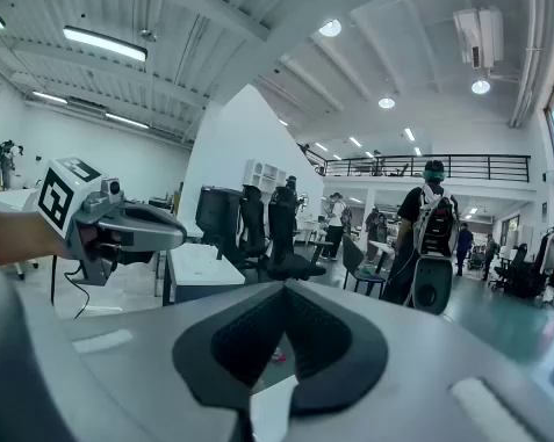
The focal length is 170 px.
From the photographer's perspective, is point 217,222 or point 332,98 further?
point 332,98

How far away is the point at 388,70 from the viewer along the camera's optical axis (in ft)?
11.21

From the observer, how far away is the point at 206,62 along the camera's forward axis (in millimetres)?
1611

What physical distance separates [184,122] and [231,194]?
3091mm

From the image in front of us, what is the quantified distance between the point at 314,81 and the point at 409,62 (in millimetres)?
3024

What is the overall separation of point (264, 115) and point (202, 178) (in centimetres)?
224.1

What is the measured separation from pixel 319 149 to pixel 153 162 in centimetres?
572.7

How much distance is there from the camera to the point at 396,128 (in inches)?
186.03

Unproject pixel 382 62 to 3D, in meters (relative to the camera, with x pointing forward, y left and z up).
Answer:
(3.231, -2.982, 4.396)

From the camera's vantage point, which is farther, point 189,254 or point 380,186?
point 380,186

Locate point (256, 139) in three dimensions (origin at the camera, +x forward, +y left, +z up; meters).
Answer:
(3.511, 0.467, 1.741)

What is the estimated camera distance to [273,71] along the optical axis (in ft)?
14.84

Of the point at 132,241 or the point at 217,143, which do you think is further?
the point at 217,143

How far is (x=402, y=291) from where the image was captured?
48.85 inches

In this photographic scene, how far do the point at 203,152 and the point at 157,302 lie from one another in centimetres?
206.7

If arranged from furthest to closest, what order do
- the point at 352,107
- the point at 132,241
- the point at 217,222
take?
the point at 352,107 > the point at 217,222 > the point at 132,241

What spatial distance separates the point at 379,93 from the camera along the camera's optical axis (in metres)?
4.50

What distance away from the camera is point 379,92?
4.45 metres

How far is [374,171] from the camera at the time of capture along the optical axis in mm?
5470

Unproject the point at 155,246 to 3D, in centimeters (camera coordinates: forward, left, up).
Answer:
(19.6, 15.0, -3.5)

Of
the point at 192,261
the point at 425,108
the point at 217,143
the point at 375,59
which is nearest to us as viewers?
the point at 192,261

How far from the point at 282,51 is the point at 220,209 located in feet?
6.27

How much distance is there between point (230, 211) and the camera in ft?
7.47
